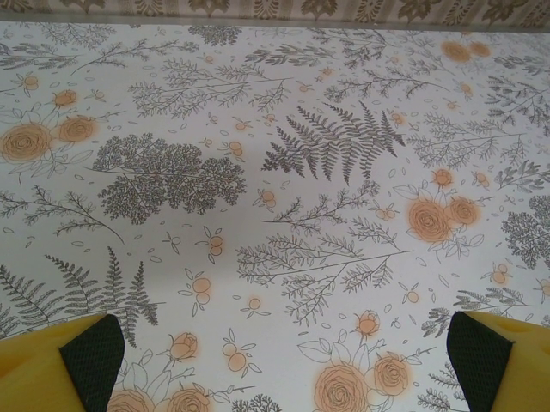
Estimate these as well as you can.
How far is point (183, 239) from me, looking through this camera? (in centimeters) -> 26.9 centimeters.
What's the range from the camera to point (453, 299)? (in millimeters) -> 283 millimeters.
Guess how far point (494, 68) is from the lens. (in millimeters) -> 436 millimeters.
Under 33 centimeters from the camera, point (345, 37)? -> No.
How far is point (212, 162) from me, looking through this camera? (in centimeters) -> 30.5 centimeters.
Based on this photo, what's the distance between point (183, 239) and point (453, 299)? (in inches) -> 9.1 inches.
